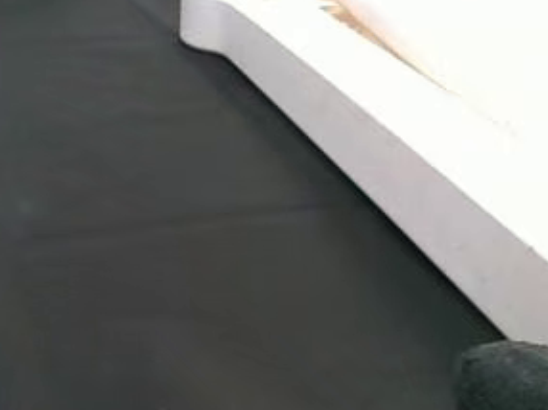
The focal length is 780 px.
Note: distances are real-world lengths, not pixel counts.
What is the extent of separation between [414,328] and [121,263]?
11.3 cm

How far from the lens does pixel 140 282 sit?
0.960 feet

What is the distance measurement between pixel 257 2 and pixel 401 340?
0.910ft

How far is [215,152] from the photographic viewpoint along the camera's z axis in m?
0.393

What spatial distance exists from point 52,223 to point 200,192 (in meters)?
0.071

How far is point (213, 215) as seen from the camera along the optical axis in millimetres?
341

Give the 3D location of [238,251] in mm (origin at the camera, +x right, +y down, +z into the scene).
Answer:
(-15, 19, 320)

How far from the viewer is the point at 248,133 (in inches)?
16.33

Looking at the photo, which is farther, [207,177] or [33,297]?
[207,177]

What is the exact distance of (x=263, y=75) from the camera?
0.458m

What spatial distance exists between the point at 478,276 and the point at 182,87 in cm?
22.0

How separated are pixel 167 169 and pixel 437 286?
13.5 cm

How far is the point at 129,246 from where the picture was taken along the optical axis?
0.312 meters

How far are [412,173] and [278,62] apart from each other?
5.21 inches

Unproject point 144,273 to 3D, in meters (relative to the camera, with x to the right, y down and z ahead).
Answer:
(-0.050, 0.026, 0.298)

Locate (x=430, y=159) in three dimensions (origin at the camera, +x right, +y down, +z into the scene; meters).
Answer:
(0.061, -0.017, 0.330)

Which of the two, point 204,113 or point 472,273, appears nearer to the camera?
point 472,273

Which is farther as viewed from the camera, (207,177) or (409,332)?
(207,177)

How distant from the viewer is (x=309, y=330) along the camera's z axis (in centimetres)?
28.2

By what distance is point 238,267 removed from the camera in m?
0.310

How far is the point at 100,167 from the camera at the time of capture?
365mm
